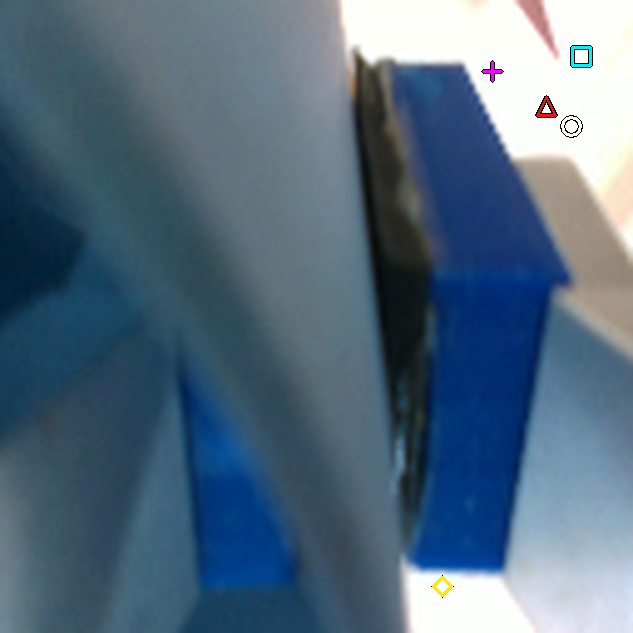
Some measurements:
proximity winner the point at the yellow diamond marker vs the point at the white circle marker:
the point at the white circle marker
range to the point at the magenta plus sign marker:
364 millimeters
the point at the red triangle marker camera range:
375 millimeters
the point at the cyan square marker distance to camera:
369 millimeters
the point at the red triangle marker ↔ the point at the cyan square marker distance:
28 millimeters
